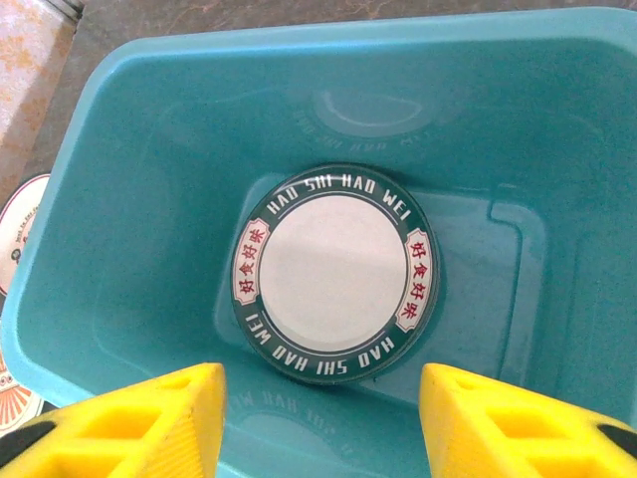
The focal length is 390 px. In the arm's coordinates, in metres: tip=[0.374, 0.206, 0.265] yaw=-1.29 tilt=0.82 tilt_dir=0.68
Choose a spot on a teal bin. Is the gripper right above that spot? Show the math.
Teal bin: pixel (501, 115)
Where the gripper would land: (442, 359)
Error right in the picture ≈ 0.057 m
Error up in the picture ≈ 0.130 m
Picture right, in the arm's axes = (cos(yaw), sin(yaw)) = (cos(-1.29), sin(-1.29)) = (0.277, -0.961)
Picture up, in the arm's axes = (-sin(yaw), cos(yaw)) = (0.961, 0.277)
Move = error right * picture right + error up * picture up = 0.057 * (0.277, -0.961) + 0.130 * (0.961, 0.277) = (0.141, -0.019) m
Goal = tip + move = (0.374, 0.206) + (0.141, -0.019) = (0.515, 0.187) m
Length of the move = sqrt(0.141^2 + (-0.019)^2) = 0.142 m
Lined up (within 0.02 m)? 0.142 >= 0.02, so no
